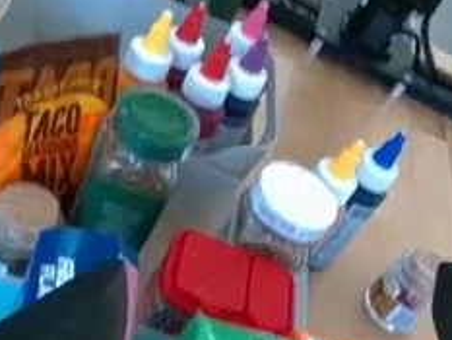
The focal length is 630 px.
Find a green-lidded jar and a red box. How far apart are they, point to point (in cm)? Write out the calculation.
Green-lidded jar: at (138, 146), depth ~ 30.6 cm
Red box: at (229, 282), depth ~ 29.6 cm
Gap in the image plane ~ 7.8 cm
Depth gap = 30.6 - 29.6 = 1.0 cm
Total distance = sqrt(gap in the image plane**2 + depth gap**2) = sqrt(7.8**2 + 1.0**2) = 7.9 cm
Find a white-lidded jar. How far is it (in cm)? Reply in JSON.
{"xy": [288, 210], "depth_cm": 31.5}
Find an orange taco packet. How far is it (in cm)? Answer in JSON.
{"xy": [39, 107], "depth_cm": 31.3}
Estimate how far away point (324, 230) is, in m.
0.317
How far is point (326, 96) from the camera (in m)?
0.651
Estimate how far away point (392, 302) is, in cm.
43.2
